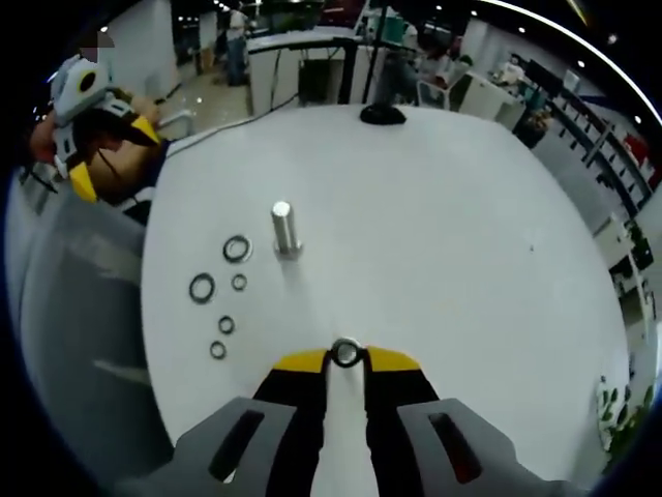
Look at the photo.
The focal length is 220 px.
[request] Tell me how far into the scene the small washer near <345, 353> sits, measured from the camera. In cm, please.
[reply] about 12.6 centimetres
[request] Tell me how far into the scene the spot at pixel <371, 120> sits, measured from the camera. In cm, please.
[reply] about 39.4 centimetres
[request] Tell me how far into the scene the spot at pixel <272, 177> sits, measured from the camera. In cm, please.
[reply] about 29.3 centimetres
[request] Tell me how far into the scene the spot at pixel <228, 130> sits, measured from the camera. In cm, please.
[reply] about 35.9 centimetres
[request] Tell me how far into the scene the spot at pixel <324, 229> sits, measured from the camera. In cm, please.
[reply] about 25.5 centimetres
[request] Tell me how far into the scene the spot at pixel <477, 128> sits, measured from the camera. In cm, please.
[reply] about 51.4 centimetres
